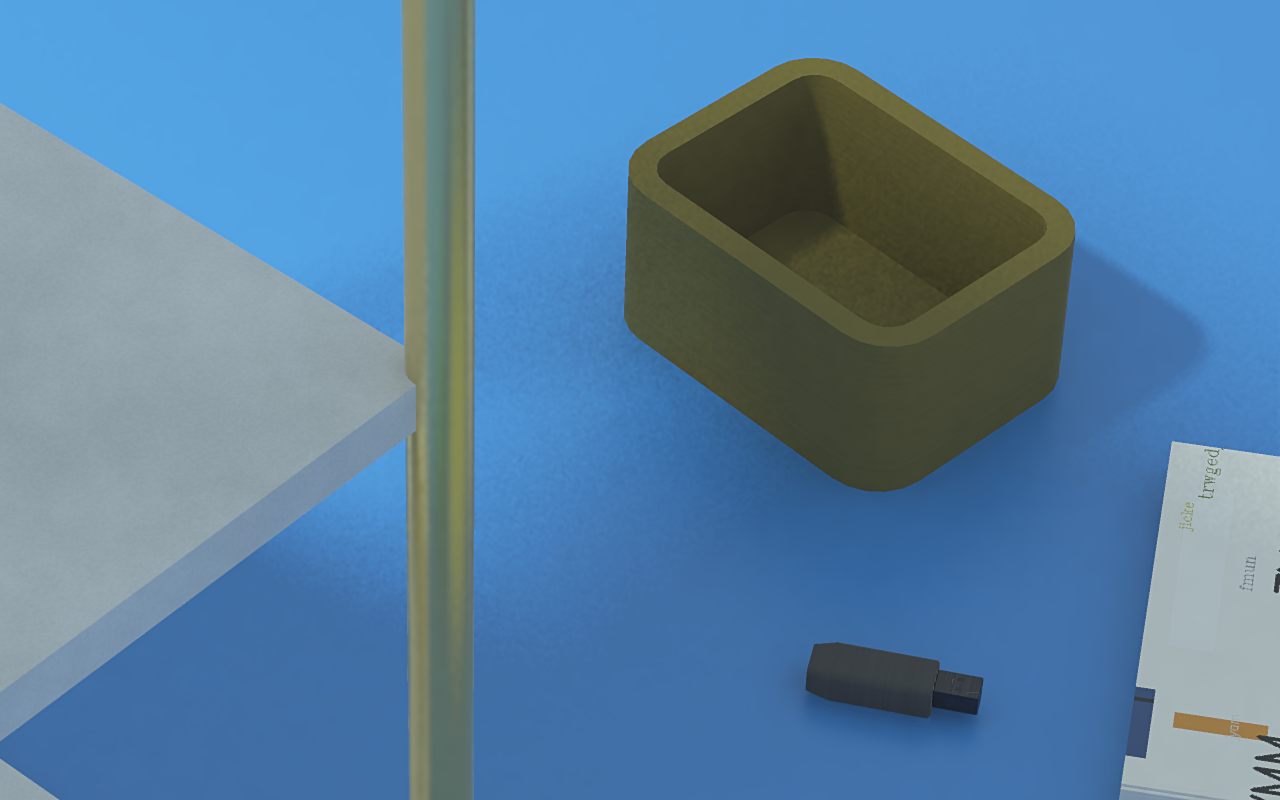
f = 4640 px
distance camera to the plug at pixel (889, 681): 1.21 meters
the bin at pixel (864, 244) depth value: 1.35 meters
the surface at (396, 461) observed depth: 1.28 meters
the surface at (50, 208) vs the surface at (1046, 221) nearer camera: the surface at (50, 208)
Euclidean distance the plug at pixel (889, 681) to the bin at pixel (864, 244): 0.19 meters
